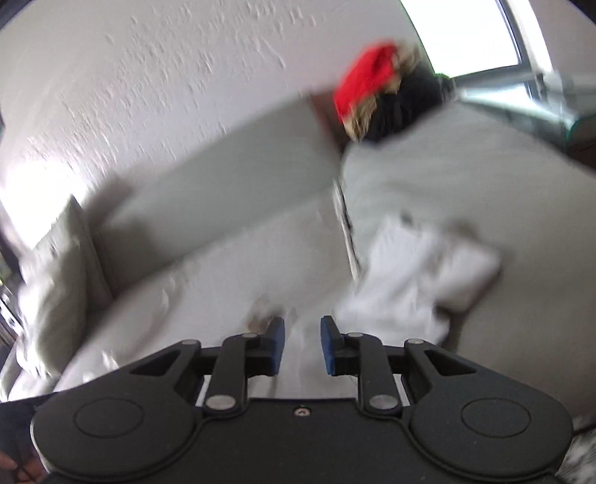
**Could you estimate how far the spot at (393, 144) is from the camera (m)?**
about 0.379 m

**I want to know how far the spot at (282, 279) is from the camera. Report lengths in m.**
about 0.368 m

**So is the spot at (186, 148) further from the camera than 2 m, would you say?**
nope

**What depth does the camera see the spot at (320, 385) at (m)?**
about 0.188 m

